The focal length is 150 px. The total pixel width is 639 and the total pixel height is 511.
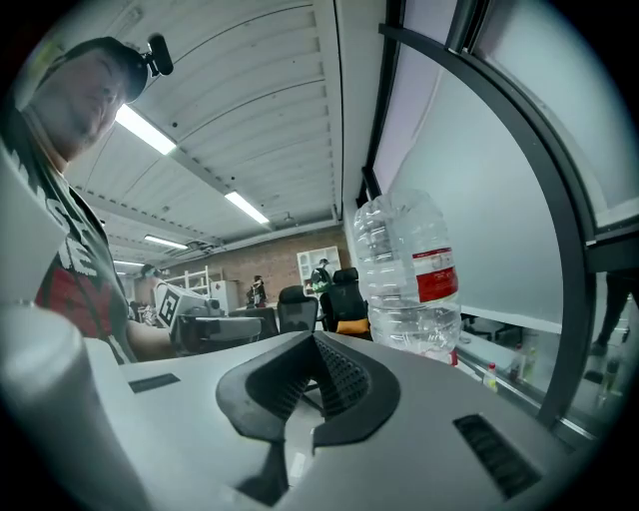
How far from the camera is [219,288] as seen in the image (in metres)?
3.55

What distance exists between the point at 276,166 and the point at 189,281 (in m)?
4.42

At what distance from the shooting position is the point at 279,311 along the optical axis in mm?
1539

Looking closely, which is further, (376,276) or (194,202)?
(194,202)

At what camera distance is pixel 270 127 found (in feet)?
4.45

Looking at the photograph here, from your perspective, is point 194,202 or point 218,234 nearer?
point 194,202

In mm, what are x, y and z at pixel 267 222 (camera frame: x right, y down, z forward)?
(-1046, -706, 2999)

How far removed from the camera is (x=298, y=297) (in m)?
1.44

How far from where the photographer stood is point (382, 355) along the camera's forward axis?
2.67 inches

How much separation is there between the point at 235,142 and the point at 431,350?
229.8 centimetres

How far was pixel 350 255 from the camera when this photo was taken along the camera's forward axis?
11.584 ft

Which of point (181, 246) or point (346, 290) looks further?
point (181, 246)

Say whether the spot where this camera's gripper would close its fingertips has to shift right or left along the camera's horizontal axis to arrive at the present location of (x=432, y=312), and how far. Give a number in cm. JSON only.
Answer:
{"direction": "right", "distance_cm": 23.5}

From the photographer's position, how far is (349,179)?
2.21 meters

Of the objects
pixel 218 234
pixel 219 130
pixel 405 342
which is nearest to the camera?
pixel 405 342

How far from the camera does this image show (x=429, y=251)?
0.26m

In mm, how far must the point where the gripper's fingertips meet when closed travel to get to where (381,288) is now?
277

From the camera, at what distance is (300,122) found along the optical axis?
137.1 centimetres

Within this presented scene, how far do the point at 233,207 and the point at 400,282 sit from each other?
3277mm

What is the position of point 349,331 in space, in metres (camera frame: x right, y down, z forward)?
(0.353, 0.832, 1.551)

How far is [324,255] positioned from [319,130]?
8.429ft

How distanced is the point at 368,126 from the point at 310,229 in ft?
8.94

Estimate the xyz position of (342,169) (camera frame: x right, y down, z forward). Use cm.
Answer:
(36.3, -126.3, 200.6)

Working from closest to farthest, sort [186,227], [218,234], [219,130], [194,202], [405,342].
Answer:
[405,342] < [219,130] < [194,202] < [186,227] < [218,234]

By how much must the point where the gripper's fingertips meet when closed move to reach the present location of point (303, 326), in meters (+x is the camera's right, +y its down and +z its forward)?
(-0.132, 0.610, 1.238)

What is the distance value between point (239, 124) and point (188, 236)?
124.86 inches

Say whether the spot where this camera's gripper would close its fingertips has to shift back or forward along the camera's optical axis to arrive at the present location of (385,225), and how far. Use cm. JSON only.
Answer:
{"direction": "forward", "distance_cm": 20.1}
